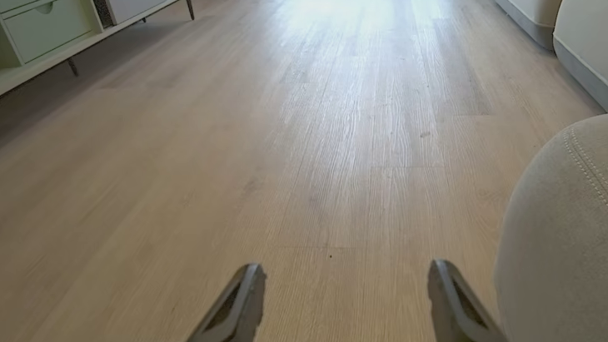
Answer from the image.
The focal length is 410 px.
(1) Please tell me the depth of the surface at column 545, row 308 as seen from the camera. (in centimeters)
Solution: 35.5 cm
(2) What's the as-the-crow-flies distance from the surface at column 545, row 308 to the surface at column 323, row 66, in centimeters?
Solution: 145.1 cm
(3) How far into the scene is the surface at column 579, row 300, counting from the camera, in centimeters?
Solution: 29.9 cm
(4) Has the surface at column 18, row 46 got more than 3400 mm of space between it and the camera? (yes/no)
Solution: no
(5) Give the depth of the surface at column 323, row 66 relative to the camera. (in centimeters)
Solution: 169.1 cm
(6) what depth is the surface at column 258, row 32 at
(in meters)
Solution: 2.239 m
